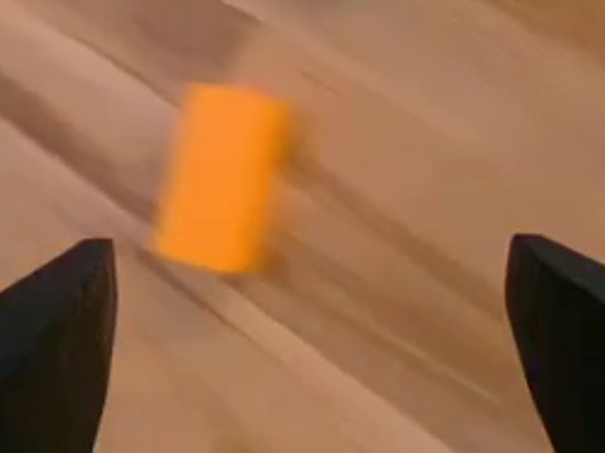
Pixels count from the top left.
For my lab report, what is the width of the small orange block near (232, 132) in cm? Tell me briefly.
The width of the small orange block near (232, 132) is 3.7 cm.
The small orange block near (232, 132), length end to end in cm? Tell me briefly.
Tip to tip, the small orange block near (232, 132) measures about 6.0 cm.
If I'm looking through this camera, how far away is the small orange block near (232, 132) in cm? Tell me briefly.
The distance from the camera to the small orange block near (232, 132) is 26.6 cm.
